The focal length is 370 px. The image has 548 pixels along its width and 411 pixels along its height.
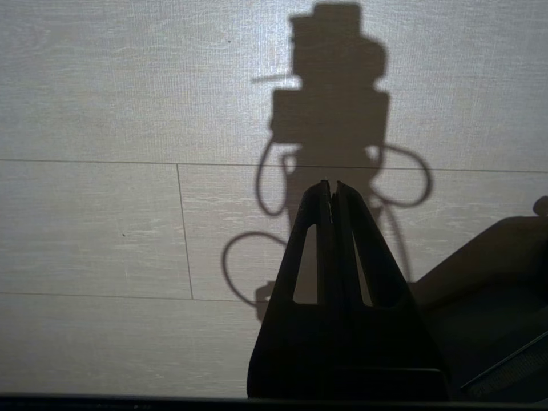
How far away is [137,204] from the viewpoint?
18.81 inches

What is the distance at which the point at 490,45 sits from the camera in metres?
0.37

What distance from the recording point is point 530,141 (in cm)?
40.7

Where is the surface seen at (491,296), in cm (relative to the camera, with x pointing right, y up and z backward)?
(28.1, -11.8, -45.5)

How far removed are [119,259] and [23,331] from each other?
0.22m

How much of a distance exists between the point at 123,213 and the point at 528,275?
0.54 metres

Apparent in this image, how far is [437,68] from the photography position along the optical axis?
38.8cm

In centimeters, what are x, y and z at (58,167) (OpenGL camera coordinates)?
(-26.4, 4.6, -47.0)

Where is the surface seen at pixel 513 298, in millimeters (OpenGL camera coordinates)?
(300, -116, -440)

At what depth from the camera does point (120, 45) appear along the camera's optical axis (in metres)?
0.41

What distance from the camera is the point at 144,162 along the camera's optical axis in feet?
1.50

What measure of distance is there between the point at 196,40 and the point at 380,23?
194 millimetres

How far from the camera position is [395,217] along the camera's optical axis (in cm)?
45.5

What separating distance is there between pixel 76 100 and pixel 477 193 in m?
0.48

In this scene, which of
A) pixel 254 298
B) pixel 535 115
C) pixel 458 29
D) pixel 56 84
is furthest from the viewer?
pixel 254 298

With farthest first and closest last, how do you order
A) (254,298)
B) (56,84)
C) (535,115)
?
(254,298) > (56,84) > (535,115)

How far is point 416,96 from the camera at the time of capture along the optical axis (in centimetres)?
40.1

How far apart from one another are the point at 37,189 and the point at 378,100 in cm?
43.3

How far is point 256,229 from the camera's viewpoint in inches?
18.74

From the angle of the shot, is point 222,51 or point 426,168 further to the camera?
point 426,168

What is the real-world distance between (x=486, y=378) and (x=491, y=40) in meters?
0.33

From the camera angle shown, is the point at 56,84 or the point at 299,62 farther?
the point at 56,84
